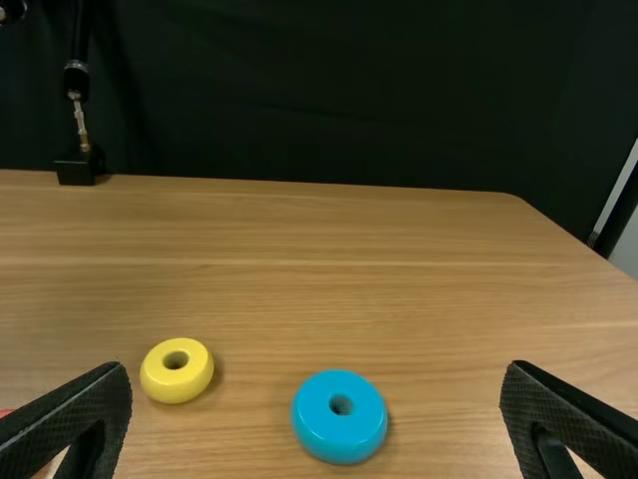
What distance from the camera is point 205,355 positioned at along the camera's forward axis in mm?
274

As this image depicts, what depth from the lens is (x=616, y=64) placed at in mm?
659

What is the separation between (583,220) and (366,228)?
1.886ft

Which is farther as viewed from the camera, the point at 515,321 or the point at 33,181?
the point at 33,181

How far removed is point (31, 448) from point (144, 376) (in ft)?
0.691

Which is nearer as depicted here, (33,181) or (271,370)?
(271,370)

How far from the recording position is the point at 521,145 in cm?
71.2

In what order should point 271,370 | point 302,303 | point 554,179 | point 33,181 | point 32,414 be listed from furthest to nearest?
point 554,179
point 33,181
point 302,303
point 271,370
point 32,414

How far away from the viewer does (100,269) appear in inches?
14.99

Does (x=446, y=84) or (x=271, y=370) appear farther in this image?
(x=446, y=84)

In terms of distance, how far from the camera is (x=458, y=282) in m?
0.423

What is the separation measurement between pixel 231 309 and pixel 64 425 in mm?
280

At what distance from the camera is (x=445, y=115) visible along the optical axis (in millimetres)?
675

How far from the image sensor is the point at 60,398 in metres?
0.072

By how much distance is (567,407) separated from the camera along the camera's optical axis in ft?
0.229

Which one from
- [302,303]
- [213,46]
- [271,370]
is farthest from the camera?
[213,46]

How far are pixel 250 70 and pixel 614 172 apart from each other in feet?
2.369

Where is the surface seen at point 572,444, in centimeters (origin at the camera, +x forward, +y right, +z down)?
(6.9, 4.7, 3.7)

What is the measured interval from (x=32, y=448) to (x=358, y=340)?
28.5 centimetres

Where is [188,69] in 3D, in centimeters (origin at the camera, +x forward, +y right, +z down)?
(60.5, -19.5, -27.1)

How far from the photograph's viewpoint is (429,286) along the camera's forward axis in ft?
1.351

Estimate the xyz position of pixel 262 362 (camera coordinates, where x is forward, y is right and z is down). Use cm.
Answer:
(30.0, -3.9, 9.4)

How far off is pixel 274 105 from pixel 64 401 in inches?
24.61
